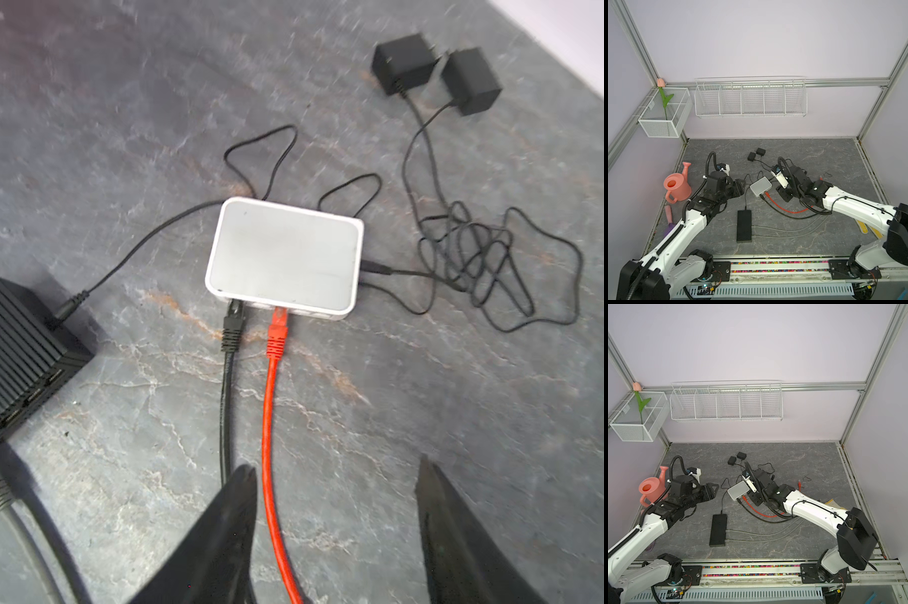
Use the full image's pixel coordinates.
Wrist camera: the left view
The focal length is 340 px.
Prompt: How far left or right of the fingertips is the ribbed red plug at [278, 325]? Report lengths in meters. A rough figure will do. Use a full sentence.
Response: The lateral shift required before the jaws line up with the ribbed red plug at [278, 325] is 0.04 meters left.

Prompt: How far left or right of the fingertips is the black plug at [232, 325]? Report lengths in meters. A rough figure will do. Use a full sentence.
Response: The lateral shift required before the jaws line up with the black plug at [232, 325] is 0.07 meters left.

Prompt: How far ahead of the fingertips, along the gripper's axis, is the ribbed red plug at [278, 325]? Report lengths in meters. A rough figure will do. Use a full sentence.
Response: The along-axis distance from the fingertips to the ribbed red plug at [278, 325] works out to 0.14 meters.

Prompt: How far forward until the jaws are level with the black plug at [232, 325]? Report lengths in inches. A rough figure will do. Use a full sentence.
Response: The approach-axis offset between the TCP and the black plug at [232, 325] is 5 inches.

